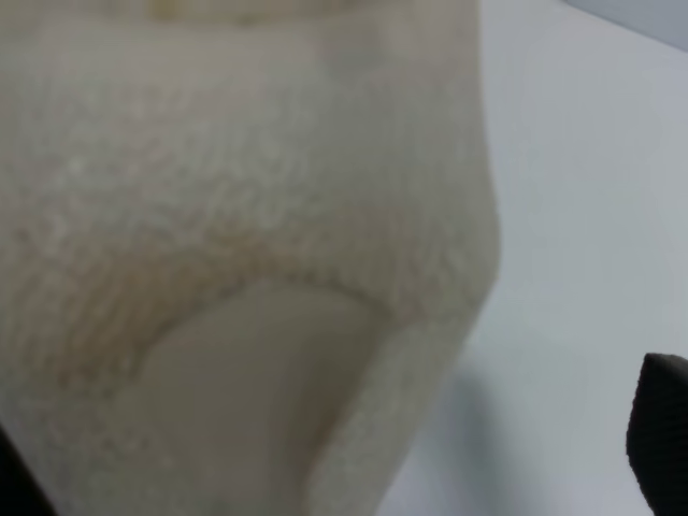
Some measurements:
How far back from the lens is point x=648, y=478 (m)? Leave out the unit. 0.121
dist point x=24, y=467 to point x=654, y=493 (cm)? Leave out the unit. 10.5
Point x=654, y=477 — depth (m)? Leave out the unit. 0.118
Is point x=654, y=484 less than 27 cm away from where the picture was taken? yes
